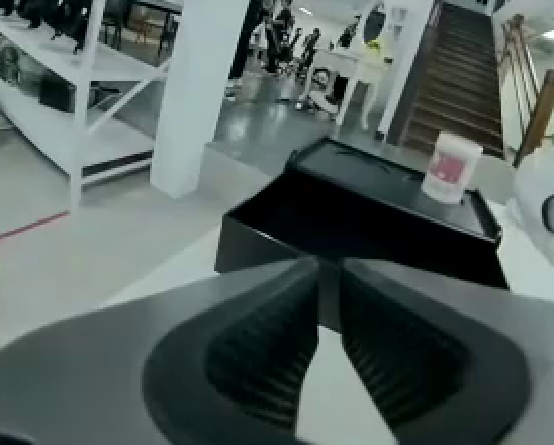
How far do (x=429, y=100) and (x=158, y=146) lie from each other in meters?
3.401

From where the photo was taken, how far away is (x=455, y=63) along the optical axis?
378.7 centimetres

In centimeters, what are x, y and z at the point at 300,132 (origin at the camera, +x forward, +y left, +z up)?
(277.2, -20.7, 82.7)

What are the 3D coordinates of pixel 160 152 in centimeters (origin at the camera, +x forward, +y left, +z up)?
(165.2, 65.0, 35.4)

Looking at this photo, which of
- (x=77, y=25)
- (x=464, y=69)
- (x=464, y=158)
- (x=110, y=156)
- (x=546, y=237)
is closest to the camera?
(x=546, y=237)

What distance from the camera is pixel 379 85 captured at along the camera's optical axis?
300.8 centimetres

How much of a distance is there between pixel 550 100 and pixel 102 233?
369.2 cm

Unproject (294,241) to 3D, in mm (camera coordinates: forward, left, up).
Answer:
(331, -18, -20)

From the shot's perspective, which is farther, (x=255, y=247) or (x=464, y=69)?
(x=464, y=69)

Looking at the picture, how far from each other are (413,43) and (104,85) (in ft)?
9.419

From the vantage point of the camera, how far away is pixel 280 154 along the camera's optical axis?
227.7 centimetres

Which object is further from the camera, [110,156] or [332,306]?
[110,156]

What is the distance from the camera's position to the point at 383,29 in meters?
2.843

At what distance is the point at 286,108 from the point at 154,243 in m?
2.444

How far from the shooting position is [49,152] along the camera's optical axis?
1431 mm

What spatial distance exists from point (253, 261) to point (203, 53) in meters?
1.435

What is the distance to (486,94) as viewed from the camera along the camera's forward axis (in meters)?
3.459

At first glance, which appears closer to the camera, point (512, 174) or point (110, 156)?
point (512, 174)

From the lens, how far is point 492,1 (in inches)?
184.33

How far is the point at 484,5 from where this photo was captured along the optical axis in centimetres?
484.8

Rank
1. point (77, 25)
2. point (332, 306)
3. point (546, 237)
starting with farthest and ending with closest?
point (77, 25) > point (332, 306) > point (546, 237)

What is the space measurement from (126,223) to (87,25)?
907mm

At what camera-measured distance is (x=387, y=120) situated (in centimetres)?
288.9
